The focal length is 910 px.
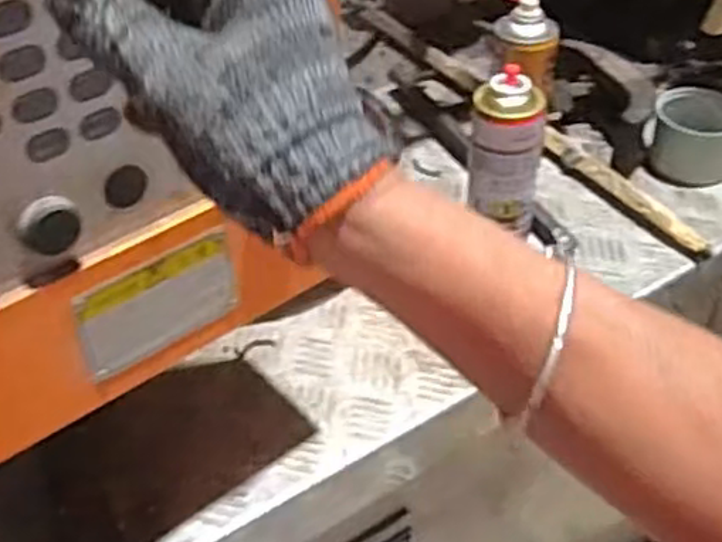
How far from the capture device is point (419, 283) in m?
0.290

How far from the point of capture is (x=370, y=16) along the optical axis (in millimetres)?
1261

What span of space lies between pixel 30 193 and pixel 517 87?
0.485 meters

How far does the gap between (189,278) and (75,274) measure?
0.072 meters

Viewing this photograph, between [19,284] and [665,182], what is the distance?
72.6 cm

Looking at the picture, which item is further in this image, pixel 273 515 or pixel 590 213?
pixel 590 213

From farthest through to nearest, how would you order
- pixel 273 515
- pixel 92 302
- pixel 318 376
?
pixel 318 376 → pixel 273 515 → pixel 92 302

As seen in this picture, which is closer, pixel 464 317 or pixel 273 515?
pixel 464 317

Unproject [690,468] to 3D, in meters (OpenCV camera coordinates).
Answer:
(0.104, 0.063, 0.288)

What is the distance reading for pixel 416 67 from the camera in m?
1.185

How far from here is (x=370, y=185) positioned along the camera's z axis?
28.3 centimetres

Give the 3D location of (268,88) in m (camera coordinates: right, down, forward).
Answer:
(-0.028, -0.055, 0.275)

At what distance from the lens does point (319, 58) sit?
28.4cm

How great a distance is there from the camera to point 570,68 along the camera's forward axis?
105.9 centimetres

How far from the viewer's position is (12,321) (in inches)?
18.54

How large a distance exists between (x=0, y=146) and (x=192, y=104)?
194mm

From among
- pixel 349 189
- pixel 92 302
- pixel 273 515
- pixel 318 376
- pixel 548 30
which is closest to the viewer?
pixel 349 189

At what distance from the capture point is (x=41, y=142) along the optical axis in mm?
443

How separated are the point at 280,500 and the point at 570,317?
0.458 meters

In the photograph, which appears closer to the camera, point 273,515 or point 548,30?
point 273,515

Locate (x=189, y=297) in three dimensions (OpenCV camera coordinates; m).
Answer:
(-0.102, 0.016, 0.543)

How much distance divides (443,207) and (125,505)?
49.3cm

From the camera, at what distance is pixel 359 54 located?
1.232 m
